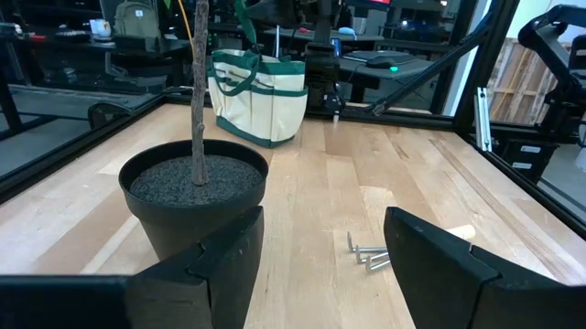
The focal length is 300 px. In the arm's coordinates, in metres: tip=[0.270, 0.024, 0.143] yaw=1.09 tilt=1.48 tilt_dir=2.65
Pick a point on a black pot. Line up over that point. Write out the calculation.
Black pot: at (178, 225)
Where the gripper would land: below the picture
Gap right in the picture ≈ -0.089 m
Gap up in the picture ≈ 0.089 m
Picture right, in the arm's axes = (cos(yaw), sin(yaw)) = (cos(1.09), sin(1.09)) = (0.462, 0.887)
Picture up, in the arm's axes = (-sin(yaw), cos(yaw)) = (-0.887, 0.462)
Move = gap right × picture right + gap up × picture up = -0.089 × (0.462, 0.887) + 0.089 × (-0.887, 0.462) = (-0.120, -0.038) m
New position = tip + move = (0.270, 0.024) + (-0.120, -0.038) = (0.150, -0.014) m
Length of the move = √((-0.120)² + (-0.038)²) = 0.126 m
Lined up already (within 0.02 m)? 0.126 ≥ 0.02, so no
